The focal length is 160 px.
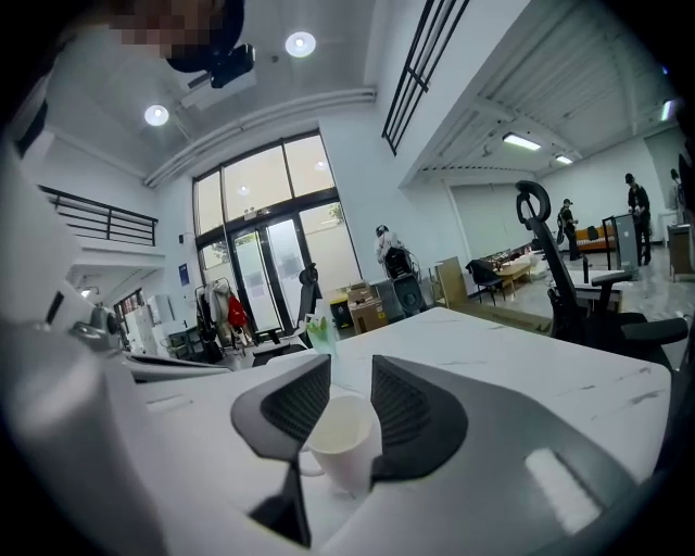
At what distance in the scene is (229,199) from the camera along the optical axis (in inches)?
121.88

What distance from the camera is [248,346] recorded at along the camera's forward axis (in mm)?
2832

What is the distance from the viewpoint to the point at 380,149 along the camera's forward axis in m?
2.909

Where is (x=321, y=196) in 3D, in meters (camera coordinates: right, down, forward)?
(-0.555, -1.653, 3.160)

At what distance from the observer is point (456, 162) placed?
2.615m

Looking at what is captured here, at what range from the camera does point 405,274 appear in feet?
6.532

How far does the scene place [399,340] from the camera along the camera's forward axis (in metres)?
0.459

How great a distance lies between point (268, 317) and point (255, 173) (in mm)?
3287

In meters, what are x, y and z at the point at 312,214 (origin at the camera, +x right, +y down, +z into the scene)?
(-0.764, -1.285, 3.251)

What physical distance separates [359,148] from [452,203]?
2.258 m

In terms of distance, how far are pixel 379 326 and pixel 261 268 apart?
102.05 inches

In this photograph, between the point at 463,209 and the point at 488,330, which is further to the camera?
the point at 463,209

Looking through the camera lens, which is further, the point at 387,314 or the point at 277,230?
the point at 277,230

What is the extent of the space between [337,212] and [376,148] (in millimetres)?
1626

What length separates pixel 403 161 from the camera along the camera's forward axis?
239.5cm

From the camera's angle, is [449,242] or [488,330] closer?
[488,330]

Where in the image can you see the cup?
(339, 436)

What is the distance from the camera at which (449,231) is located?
2.989m
